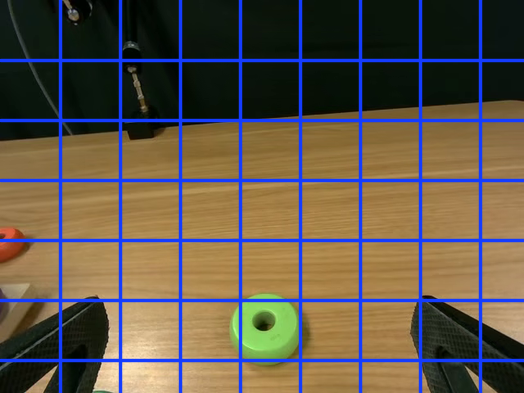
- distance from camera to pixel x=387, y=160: 0.446 m
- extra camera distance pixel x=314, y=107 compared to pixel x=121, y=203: 0.279 m
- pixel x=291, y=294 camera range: 0.276 m
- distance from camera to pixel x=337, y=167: 0.441 m
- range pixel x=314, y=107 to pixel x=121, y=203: 0.463 m
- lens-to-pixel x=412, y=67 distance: 0.637 m
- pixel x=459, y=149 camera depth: 0.454 m
